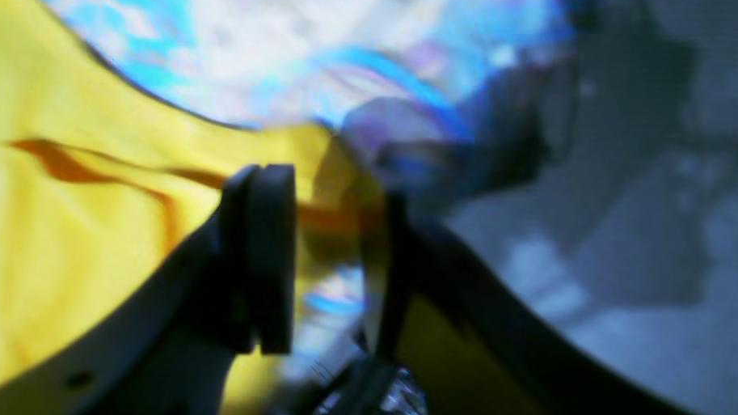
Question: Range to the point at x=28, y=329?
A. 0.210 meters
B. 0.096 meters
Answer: A

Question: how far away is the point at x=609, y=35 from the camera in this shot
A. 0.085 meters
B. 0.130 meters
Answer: B

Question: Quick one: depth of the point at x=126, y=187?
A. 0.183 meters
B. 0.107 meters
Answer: A

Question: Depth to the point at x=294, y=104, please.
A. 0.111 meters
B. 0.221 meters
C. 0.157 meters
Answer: C

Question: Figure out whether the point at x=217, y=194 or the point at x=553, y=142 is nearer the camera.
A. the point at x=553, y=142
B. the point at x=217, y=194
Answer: A

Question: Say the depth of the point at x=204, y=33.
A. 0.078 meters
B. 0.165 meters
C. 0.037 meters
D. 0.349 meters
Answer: B

